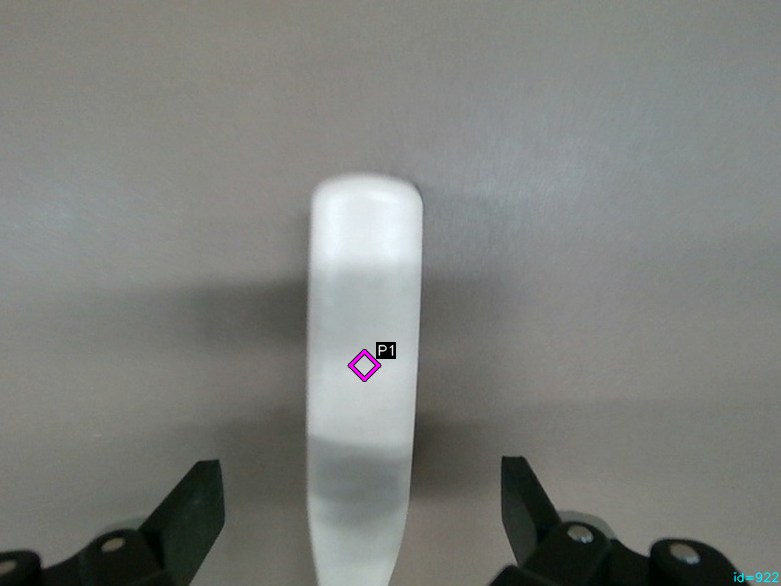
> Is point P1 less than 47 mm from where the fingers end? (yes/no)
Yes.
